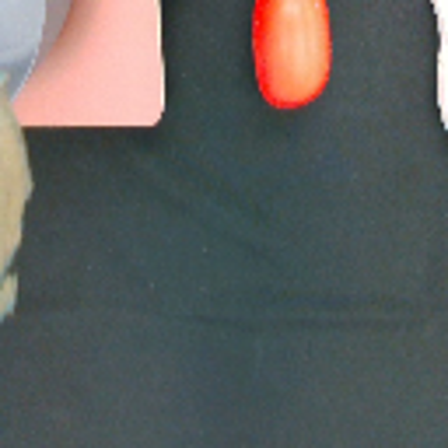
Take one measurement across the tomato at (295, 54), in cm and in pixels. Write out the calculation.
Actual span ~ 5.0 cm
Edge pixels: (253, 54), (330, 54)
Apparent span = 330 - 253 = 77 px
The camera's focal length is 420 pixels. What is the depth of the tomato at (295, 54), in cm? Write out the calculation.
Depth = focal length * actual span / apparent span = 420 * 5.0 / 77 = 27.3 cm
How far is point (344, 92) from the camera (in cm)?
32.3
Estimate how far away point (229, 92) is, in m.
0.318
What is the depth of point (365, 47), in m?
0.314
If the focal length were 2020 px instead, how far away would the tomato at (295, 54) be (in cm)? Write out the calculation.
Depth = focal length * actual span / apparent span = 2020 * 5.0 / 77 = 131.2 cm
